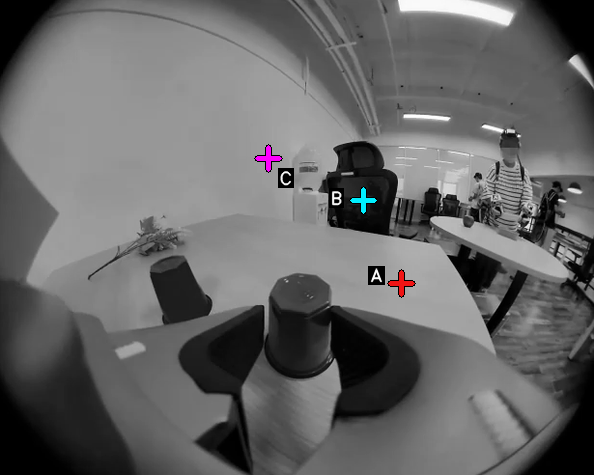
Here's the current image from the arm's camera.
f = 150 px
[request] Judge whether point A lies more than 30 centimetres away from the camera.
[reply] Nope
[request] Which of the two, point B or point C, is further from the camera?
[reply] Point C
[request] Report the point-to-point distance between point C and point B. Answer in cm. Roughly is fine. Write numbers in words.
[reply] Eighty-seven centimetres
